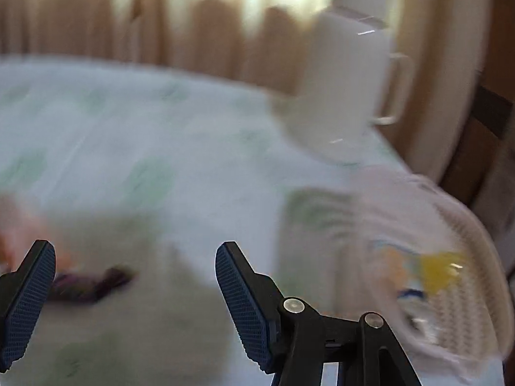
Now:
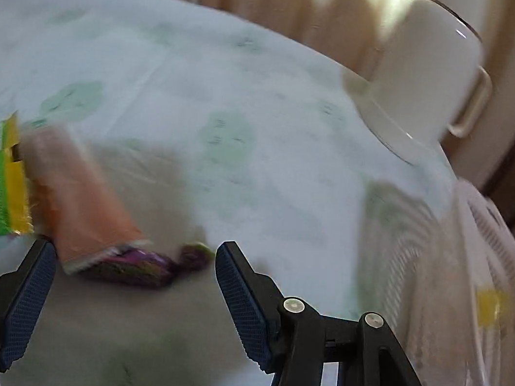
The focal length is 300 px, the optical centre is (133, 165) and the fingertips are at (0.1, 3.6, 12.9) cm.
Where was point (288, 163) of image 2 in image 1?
[206, 192]
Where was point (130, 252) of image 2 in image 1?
[67, 277]
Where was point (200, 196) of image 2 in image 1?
[125, 230]
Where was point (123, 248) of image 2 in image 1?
[63, 274]
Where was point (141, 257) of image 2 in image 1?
[76, 279]
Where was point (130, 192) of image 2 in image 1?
[68, 234]
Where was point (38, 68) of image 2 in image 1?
out of view
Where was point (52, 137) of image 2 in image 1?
[7, 200]
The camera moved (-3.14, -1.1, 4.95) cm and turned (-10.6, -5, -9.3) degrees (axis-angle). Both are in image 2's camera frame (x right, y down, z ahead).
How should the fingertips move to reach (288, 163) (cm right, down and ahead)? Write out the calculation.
Match in image 1: (206, 192)
Lens distortion: too large to triangulate
Depth by eye ≈ 20.6 cm
Right of the camera ≈ 11.7 cm
Down from the camera ≈ -0.2 cm
Offset = (right, down, depth) − fingertips = (11.7, -0.2, 20.6) − (0.1, 3.6, 12.9) = (11.6, -3.8, 7.7) cm
Is that point where the fingertips would close? no
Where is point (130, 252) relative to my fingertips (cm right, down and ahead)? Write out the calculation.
Match in image 1: (67, 277)
Lens distortion: too large to triangulate
Depth by eye ≈ 13.5 cm
Right of the camera = (x − centre x) × depth / focal length = (130 − 133) × 13.5 / 300 = -0.1 cm
Down from the camera = (y − centre y) × depth / focal length = (252 − 165) × 13.5 / 300 = 3.9 cm
Offset = (right, down, depth) − fingertips = (-0.1, 3.9, 13.5) − (0.1, 3.6, 12.9) = (-0.2, 0.3, 0.6) cm
Is that point where the fingertips would close? yes
